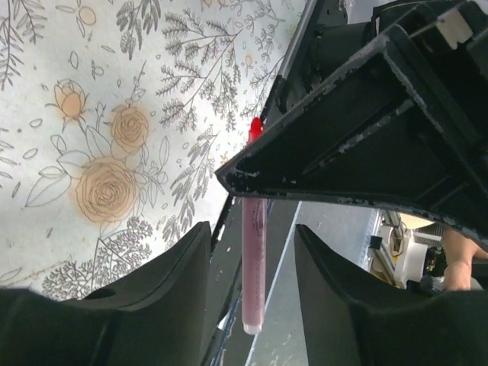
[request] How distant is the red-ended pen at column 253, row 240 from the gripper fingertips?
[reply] Approx. 0.6 cm.
